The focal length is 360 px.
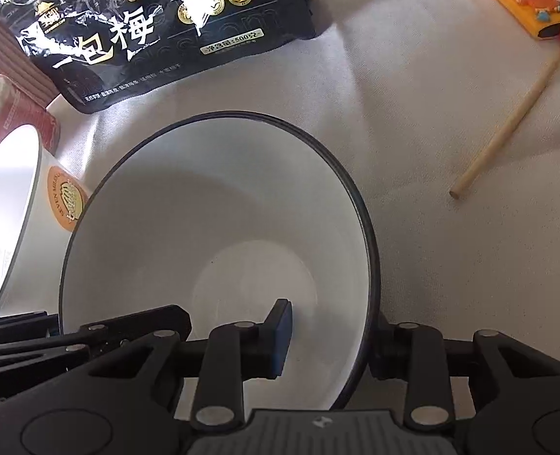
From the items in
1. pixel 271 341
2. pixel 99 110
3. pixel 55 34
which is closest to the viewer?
pixel 271 341

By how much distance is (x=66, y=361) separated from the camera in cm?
9.7

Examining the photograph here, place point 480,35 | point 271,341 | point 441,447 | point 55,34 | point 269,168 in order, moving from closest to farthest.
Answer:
point 441,447, point 271,341, point 269,168, point 480,35, point 55,34

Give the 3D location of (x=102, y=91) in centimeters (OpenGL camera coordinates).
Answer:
(-16.2, 11.9, -28.3)

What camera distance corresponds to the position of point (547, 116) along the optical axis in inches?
6.38

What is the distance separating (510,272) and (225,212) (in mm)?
140

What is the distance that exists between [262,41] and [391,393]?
0.783 ft

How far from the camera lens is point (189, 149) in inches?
6.02

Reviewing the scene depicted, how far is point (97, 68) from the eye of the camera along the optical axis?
0.258 meters

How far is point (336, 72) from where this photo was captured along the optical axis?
0.226 meters

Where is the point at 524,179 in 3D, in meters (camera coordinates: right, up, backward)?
(0.127, 0.025, -0.159)

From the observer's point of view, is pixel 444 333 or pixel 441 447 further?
pixel 444 333

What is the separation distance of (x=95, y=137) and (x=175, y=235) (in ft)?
0.639

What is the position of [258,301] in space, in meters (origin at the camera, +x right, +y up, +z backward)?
(-0.010, -0.034, -0.166)

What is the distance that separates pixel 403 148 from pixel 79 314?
7.28 inches

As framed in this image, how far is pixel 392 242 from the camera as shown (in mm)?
176

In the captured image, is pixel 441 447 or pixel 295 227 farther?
pixel 295 227

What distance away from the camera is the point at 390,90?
20.6 centimetres

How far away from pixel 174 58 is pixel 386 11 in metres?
0.166

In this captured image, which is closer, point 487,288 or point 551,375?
point 551,375

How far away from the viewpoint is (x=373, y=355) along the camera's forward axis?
0.309ft

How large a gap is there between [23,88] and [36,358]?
371mm

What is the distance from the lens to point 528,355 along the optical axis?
2.67 inches
